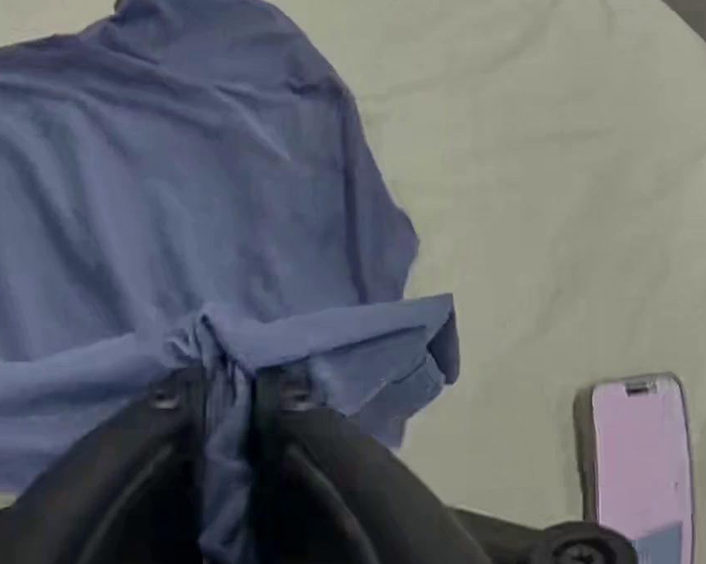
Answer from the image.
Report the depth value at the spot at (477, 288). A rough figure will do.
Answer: roughly 28 cm
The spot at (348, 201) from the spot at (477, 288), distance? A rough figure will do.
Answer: roughly 9 cm
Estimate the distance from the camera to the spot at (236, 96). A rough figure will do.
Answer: roughly 30 cm
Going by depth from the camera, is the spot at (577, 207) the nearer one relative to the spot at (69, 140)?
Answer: no
